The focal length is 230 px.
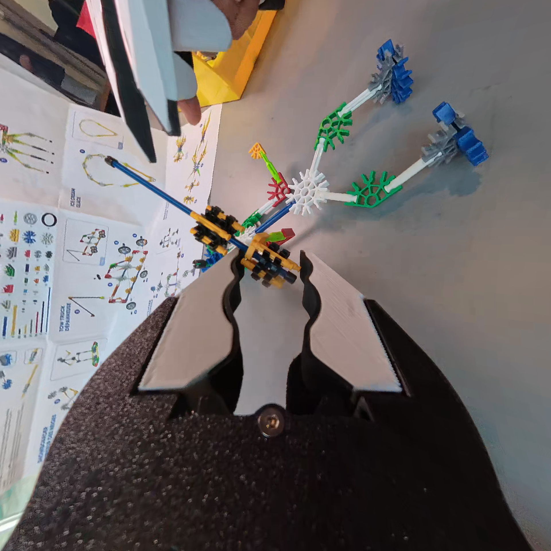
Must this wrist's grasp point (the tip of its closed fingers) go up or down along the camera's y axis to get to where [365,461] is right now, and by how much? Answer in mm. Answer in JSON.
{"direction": "down", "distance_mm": 52}

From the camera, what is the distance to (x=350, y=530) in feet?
0.13

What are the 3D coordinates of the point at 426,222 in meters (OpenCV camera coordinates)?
(0.098, -0.034, 0.150)

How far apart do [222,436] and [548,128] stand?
20.6 cm

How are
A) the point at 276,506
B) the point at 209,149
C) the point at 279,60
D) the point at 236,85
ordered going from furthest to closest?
the point at 209,149 → the point at 236,85 → the point at 279,60 → the point at 276,506

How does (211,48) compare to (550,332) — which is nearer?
(550,332)

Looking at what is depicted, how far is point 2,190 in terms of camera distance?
0.30m

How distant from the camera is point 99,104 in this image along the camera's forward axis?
172.0 centimetres

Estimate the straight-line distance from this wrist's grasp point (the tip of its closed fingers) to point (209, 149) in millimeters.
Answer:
295

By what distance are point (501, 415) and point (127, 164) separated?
536 mm

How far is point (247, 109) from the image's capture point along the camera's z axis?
0.32 metres

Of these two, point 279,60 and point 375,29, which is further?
point 279,60

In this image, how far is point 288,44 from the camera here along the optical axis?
0.29 metres

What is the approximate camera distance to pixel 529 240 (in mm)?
119

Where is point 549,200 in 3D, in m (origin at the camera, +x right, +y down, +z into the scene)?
(0.138, -0.038, 0.117)

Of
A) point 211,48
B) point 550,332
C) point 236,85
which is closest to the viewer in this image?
point 550,332

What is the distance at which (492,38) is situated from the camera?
0.15 m

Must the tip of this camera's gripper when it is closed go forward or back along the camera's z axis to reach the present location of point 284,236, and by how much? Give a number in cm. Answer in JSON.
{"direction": "forward", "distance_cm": 2.8}

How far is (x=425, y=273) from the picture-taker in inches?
5.68

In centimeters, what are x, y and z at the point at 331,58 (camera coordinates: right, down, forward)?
(5.7, -22.0, 23.5)

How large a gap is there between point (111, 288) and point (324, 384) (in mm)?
430

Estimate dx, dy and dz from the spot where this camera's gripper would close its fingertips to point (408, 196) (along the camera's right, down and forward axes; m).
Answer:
(0.092, -0.041, 0.008)

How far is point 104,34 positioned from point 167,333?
7.59 inches

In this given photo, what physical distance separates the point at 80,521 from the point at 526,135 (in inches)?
8.93

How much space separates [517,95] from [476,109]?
1.8 centimetres

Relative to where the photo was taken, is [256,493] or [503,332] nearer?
[256,493]

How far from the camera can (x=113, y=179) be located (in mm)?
393
